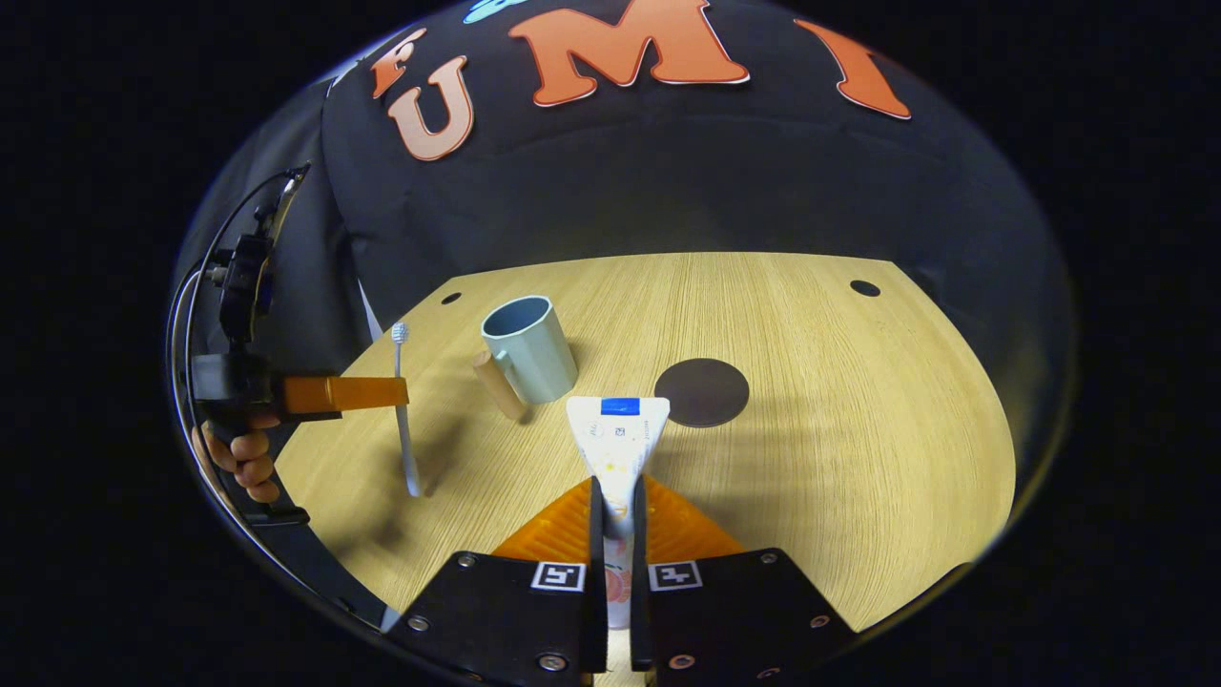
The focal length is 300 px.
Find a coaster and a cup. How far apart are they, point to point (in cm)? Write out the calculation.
Coaster: at (701, 391), depth ≈ 29.2 cm
Cup: at (531, 345), depth ≈ 28.2 cm
Difference across the image ≈ 17.3 cm
Depth difference = 29.2 - 28.2 = 1.0 cm
Total distance = √(difference across the image² + depth difference²) = √(17.3² + 1.0²) = 17.3 cm
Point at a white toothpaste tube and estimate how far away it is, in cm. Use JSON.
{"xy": [619, 433], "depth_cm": 14.2}
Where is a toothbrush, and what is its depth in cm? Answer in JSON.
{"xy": [408, 461], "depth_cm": 23.8}
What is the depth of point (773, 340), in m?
0.332
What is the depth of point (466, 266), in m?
0.691
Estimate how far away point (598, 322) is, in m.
0.438
